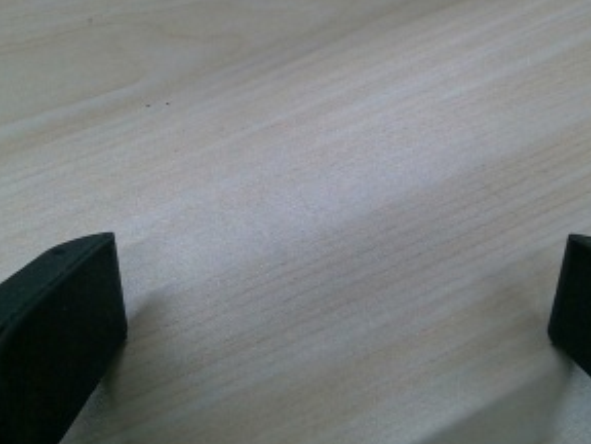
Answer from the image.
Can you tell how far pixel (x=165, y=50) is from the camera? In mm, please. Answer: 139 mm
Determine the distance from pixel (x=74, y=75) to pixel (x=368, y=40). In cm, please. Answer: 9.1 cm
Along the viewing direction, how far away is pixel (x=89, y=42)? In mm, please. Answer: 141 mm
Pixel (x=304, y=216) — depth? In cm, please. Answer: 11.4 cm
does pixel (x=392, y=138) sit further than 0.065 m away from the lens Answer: Yes
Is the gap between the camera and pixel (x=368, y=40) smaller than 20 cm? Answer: Yes
